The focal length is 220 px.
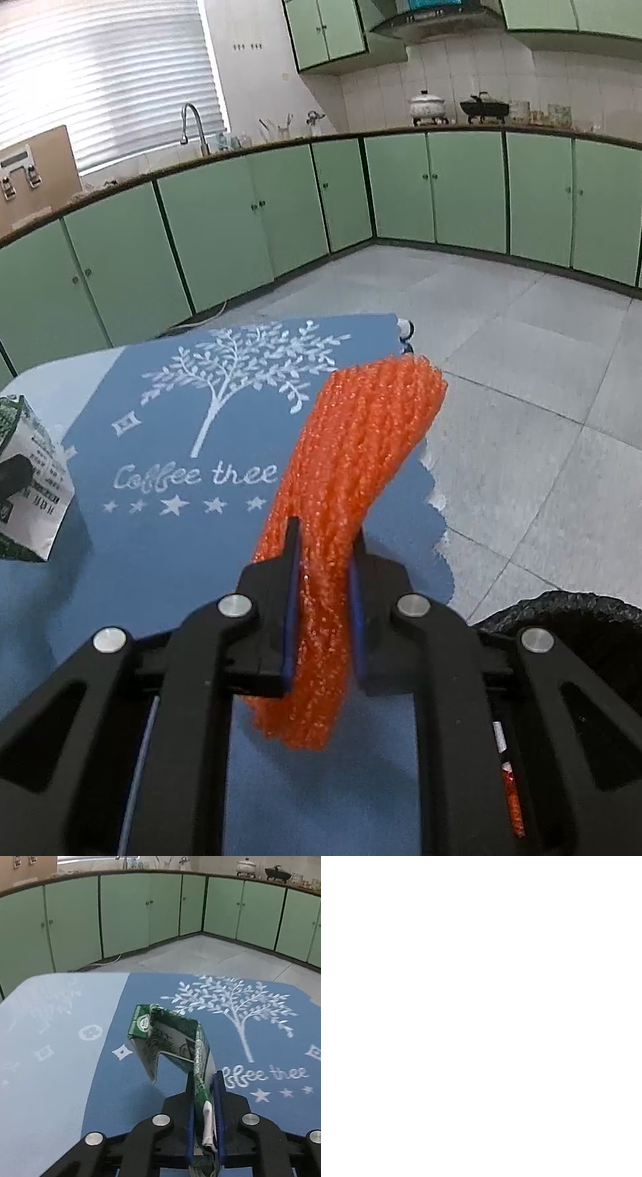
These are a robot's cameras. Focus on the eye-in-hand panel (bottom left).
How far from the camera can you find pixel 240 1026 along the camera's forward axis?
27.4cm

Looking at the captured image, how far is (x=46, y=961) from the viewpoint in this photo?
4.467ft

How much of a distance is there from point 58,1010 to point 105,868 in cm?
190.4

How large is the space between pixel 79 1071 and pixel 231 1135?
0.194 m

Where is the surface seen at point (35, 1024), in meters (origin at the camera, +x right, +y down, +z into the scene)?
(-0.191, 0.010, 0.292)

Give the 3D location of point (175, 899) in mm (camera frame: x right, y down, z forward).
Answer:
(100, -1161, 1939)

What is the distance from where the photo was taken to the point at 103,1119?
0.177 metres

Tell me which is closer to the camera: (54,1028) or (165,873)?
(54,1028)

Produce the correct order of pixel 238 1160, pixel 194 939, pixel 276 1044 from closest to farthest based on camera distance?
pixel 238 1160 < pixel 276 1044 < pixel 194 939

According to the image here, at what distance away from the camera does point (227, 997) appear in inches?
13.03

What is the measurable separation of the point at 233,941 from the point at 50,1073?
2.395 meters

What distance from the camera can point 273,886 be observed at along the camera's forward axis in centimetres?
162.2

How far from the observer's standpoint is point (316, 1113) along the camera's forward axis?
0.519 ft

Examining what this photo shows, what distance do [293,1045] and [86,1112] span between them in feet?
0.828

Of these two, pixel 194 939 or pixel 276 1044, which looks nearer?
pixel 276 1044

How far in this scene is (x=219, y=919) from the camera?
2.232 m

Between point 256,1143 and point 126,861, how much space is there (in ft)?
7.761

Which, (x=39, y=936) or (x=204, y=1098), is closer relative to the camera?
(x=204, y=1098)

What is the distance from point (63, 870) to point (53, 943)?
2.201ft

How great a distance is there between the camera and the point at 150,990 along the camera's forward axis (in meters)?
0.351

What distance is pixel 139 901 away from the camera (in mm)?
1668

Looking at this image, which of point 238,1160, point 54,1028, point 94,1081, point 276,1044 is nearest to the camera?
point 238,1160

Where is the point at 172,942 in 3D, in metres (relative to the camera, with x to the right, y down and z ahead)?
(0.107, -0.786, 2.220)
